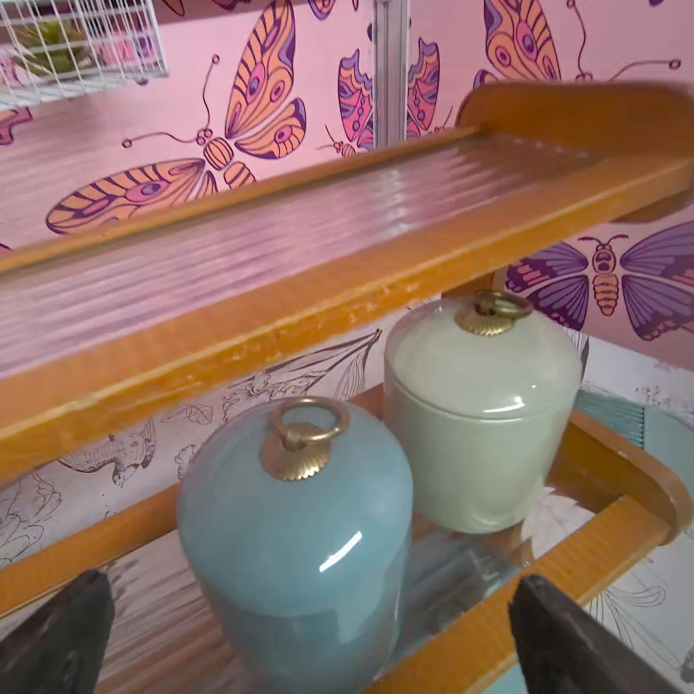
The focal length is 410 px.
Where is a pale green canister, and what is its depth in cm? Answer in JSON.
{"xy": [478, 440], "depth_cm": 15.4}
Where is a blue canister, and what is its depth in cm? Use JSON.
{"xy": [298, 543], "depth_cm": 11.4}
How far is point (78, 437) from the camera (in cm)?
7.5
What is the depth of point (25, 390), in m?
0.08
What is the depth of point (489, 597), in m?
0.17
